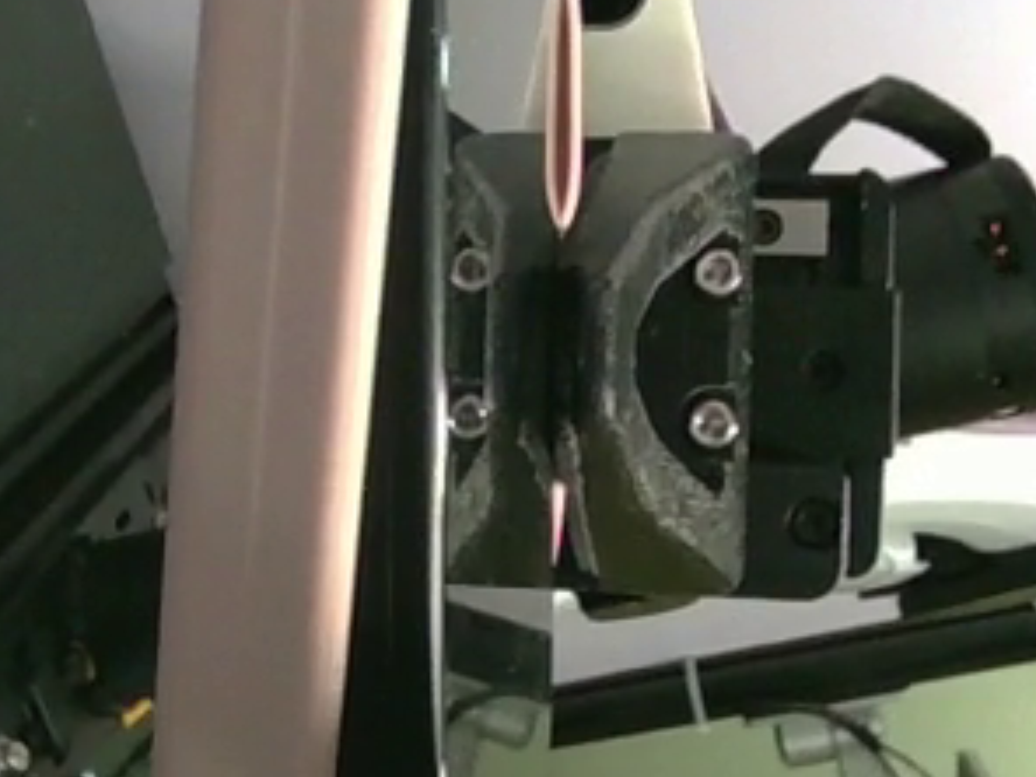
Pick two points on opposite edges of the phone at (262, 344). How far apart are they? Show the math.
Actual span ≈ 1.2 cm
Endpoints: (181, 340), (373, 350)
Span in the image = √((373 - 181)² + (350 - 340)²) = 192 px
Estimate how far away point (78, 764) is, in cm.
48.6
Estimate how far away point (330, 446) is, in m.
0.080
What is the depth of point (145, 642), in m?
0.494
